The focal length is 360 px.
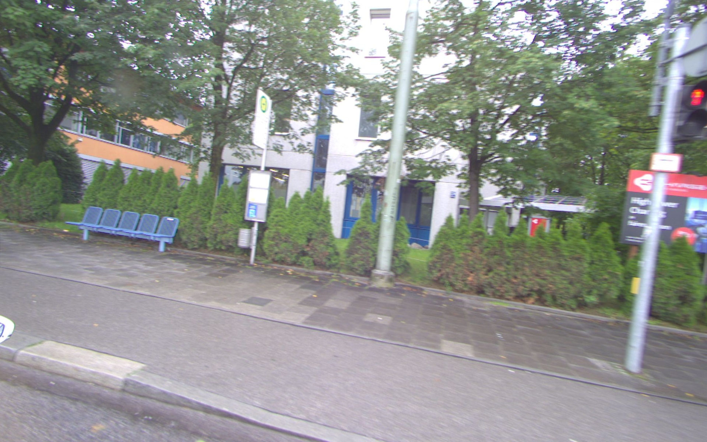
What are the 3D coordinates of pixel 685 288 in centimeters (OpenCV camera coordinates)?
(553, 93, 607)

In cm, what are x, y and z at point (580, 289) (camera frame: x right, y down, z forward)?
(397, 99, 641)

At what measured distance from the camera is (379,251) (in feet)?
23.3

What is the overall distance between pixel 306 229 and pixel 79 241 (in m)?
5.64

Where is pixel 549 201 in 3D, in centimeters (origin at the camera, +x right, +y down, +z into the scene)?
(978, -144, 1826)

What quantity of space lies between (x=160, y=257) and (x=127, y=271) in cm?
142

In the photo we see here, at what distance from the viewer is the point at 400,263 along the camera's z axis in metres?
7.25

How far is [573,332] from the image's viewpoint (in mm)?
5597

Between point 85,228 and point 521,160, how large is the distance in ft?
33.1

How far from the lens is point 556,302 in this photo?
665 centimetres

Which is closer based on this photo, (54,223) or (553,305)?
(553,305)

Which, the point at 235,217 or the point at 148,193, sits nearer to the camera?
the point at 235,217

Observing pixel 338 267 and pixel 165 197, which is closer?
pixel 338 267

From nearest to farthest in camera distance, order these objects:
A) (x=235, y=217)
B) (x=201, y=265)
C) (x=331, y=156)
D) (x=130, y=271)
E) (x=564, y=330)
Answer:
1. (x=564, y=330)
2. (x=130, y=271)
3. (x=201, y=265)
4. (x=235, y=217)
5. (x=331, y=156)

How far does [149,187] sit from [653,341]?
1034 centimetres

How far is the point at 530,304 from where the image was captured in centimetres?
663

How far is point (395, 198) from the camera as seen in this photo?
7.01 metres

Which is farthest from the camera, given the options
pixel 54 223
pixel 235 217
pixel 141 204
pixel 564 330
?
pixel 54 223

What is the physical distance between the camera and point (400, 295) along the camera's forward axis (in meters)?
6.63

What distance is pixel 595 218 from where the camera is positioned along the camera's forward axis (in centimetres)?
986

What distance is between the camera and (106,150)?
2629 cm

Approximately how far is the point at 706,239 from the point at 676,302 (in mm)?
1810

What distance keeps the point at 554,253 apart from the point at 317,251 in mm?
4473
